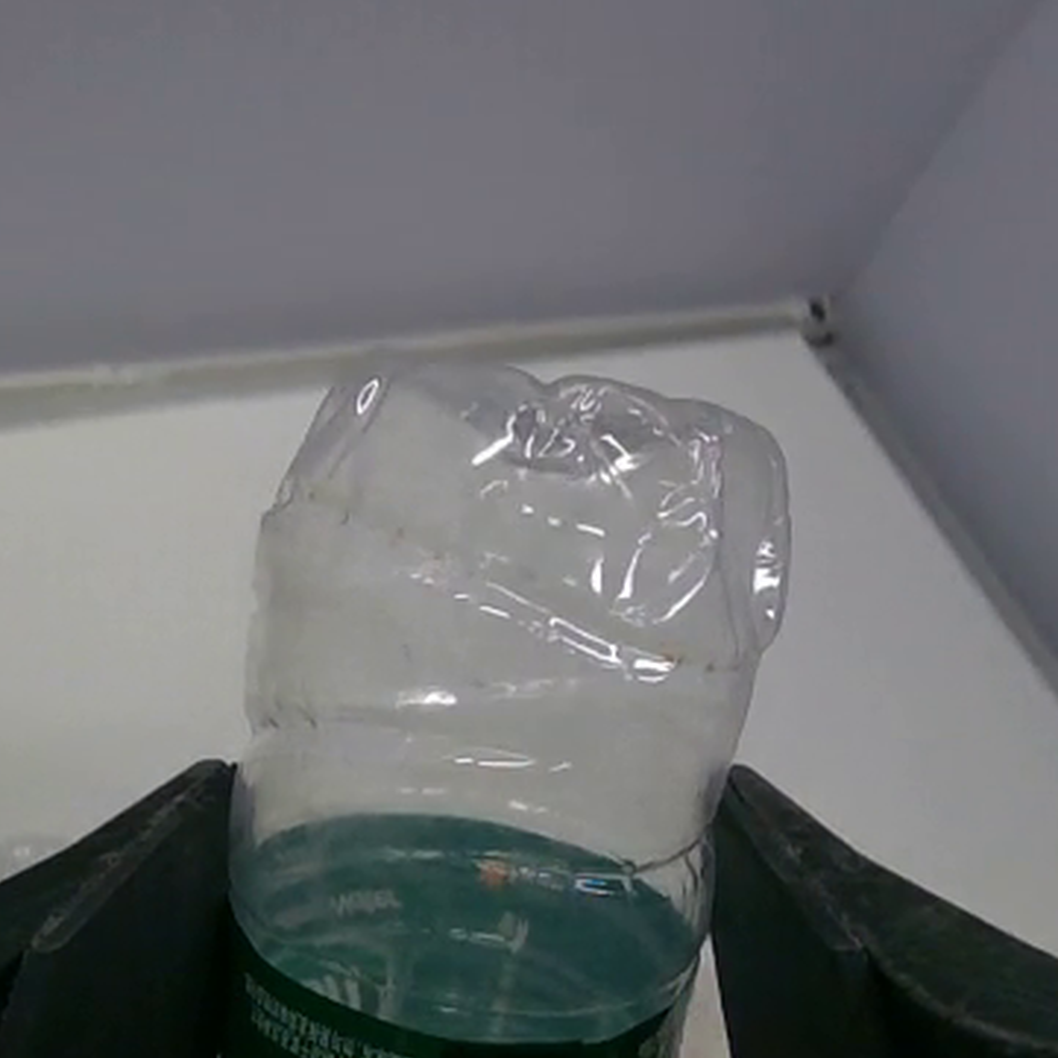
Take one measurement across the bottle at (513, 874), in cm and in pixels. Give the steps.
Physical span ≈ 5.5 cm
Opposite edges: (232, 845), (707, 895)
Apparent span = sqrt((707 - 232)^2 + (895 - 845)^2) = 478 px
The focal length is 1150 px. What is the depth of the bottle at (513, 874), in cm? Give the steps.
Depth = focal length * physical span / apparent span = 1150 * 5.5 / 478 = 13.2 cm
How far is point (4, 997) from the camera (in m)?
0.079
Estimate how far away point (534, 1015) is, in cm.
11.2
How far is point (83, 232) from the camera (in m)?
0.569
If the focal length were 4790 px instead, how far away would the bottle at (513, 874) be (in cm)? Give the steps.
Depth = focal length * physical span / apparent span = 4790 * 5.5 / 478 = 55.1 cm
